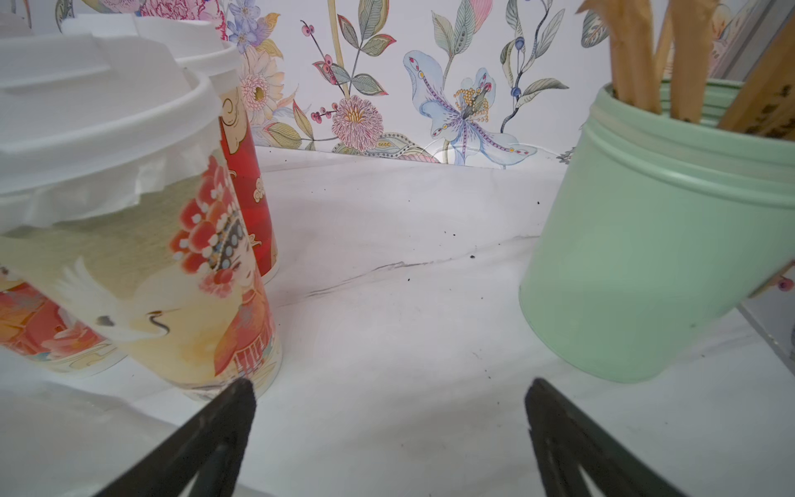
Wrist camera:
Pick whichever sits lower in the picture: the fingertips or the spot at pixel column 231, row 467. the spot at pixel column 231, row 467
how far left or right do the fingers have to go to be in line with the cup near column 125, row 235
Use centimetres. 8.1 centimetres left
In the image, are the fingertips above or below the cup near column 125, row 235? below
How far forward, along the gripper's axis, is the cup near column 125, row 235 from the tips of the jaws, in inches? 0.5 inches
